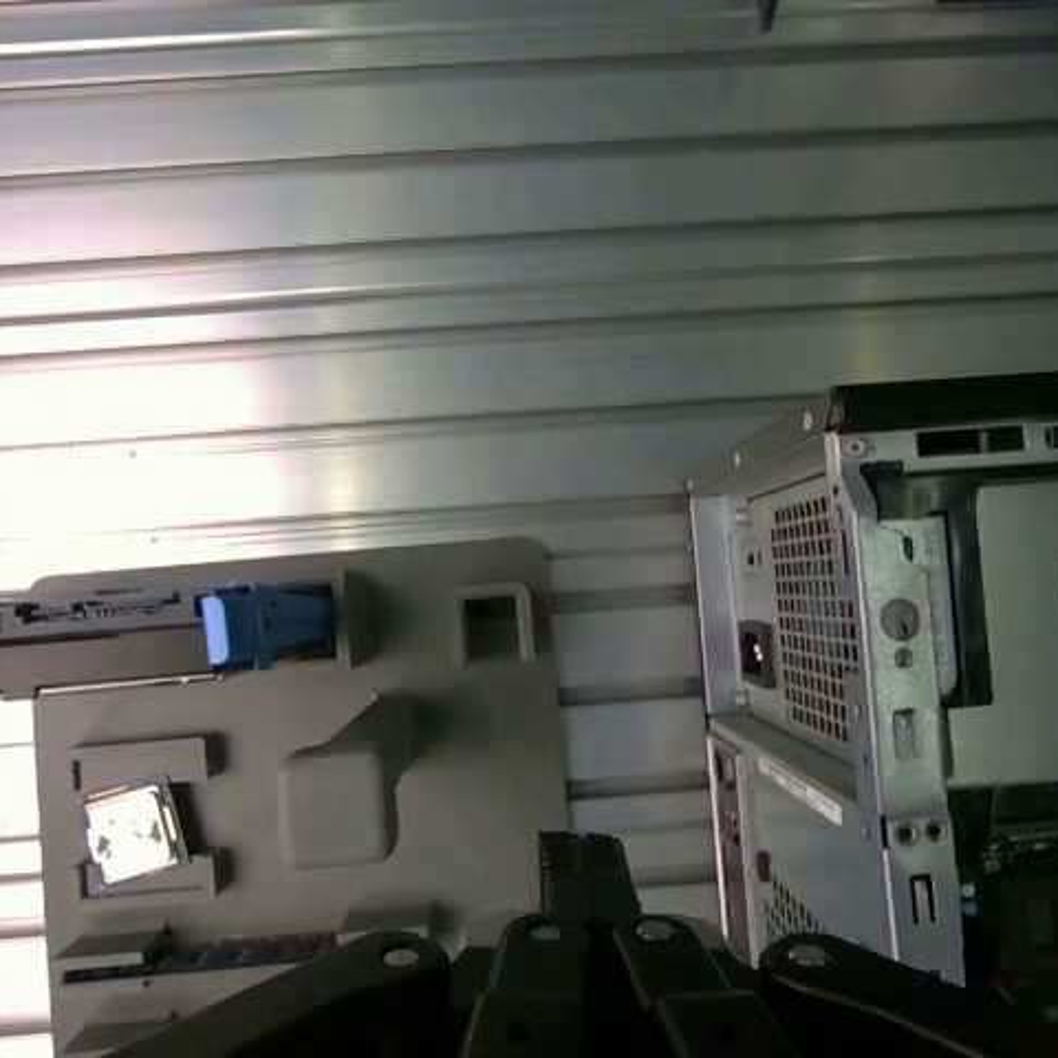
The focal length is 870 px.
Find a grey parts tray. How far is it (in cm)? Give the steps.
Location: (439, 695)
Edge pixels: (43, 817), (564, 774)
Apparent size = √((564 - 43)² + (817 - 774)²) = 523 px
Physical size ≈ 21.6 cm
Distance from the camera = focal length · physical size / apparent size = 870 · 21.6 / 523 = 35.9 cm
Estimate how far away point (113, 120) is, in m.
0.380
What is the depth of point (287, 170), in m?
0.382
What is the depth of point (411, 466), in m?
0.376
